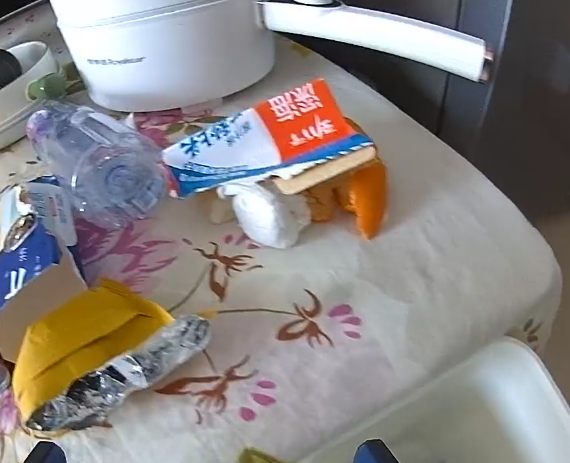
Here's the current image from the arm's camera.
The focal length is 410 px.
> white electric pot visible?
yes
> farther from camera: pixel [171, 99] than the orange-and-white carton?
yes
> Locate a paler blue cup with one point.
I don't see a paler blue cup.
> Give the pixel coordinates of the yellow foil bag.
[103, 353]
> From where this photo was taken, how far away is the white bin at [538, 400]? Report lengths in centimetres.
Roughly 26.3 centimetres from the viewpoint.
